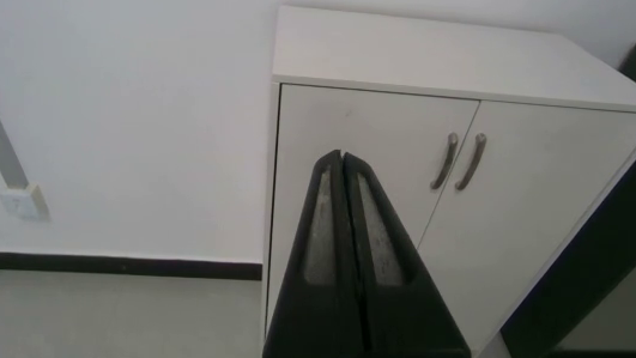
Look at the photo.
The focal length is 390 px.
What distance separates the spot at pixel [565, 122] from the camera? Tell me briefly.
Approximately 58.3 cm.
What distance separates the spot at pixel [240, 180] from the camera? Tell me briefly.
Approximately 101.0 cm.
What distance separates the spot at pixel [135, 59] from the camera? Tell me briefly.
Approximately 79.8 cm.
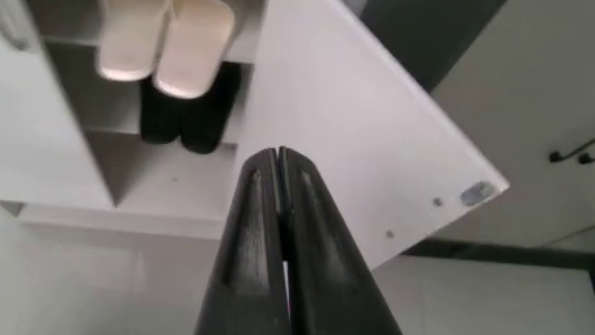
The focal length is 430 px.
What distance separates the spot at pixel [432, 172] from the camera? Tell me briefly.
Approximately 35.8 cm.
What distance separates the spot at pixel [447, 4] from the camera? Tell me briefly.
Approximately 51.9 cm.
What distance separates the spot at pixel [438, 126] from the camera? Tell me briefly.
Approximately 33.2 cm.
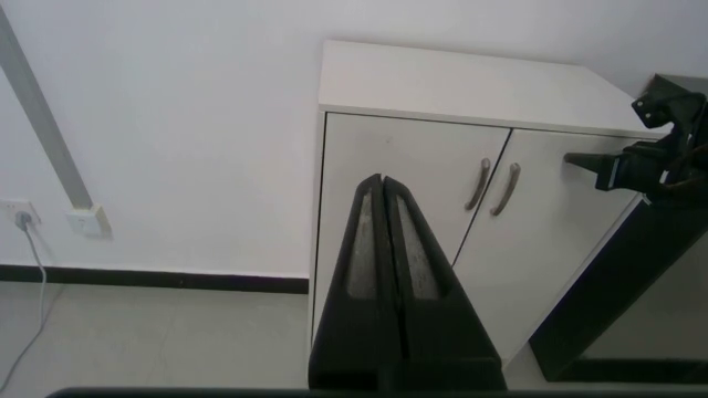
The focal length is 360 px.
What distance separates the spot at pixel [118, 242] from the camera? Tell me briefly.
Approximately 109.3 cm.
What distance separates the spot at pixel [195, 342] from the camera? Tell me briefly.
Approximately 110.4 cm.
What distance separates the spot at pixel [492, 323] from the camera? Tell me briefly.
Approximately 89.6 cm.
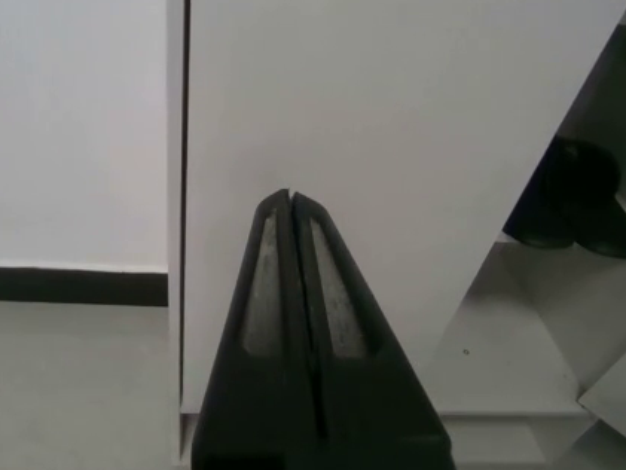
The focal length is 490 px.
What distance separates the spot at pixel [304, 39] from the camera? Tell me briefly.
Approximately 30.0 cm.
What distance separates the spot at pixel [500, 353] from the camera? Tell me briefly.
Approximately 74.1 cm.
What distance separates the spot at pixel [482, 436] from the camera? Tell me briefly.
Approximately 79.0 cm.
